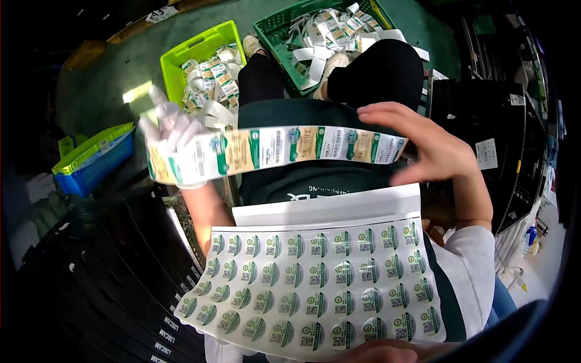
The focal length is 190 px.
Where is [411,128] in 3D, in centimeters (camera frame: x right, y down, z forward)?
(13.6, -6.0, 16.7)

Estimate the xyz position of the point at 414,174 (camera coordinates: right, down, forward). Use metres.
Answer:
(0.153, -0.009, 0.188)

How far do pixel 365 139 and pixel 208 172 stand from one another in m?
0.28

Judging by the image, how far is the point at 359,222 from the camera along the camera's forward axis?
0.499 ft

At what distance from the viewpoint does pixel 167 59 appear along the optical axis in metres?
0.60

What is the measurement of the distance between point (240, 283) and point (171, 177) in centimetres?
16.9

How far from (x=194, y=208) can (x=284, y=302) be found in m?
0.24

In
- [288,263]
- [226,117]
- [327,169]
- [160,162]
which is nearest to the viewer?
[288,263]

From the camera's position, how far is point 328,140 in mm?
318

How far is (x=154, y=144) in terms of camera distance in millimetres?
190

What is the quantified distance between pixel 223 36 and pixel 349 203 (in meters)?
0.91

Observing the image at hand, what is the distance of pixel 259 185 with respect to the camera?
39.5 centimetres

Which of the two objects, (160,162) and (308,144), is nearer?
(160,162)

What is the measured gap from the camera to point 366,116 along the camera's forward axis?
0.633ft

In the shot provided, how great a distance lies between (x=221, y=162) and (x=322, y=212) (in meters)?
0.15

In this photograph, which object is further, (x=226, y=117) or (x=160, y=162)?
(x=226, y=117)

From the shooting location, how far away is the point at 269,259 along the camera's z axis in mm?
158

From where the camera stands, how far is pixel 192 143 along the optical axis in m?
0.21

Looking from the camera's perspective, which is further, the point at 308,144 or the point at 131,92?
the point at 131,92

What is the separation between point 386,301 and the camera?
100 mm

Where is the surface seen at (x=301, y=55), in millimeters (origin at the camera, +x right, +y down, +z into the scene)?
(62, -590, 724)

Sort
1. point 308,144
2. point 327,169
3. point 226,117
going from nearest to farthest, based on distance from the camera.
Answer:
point 308,144, point 327,169, point 226,117
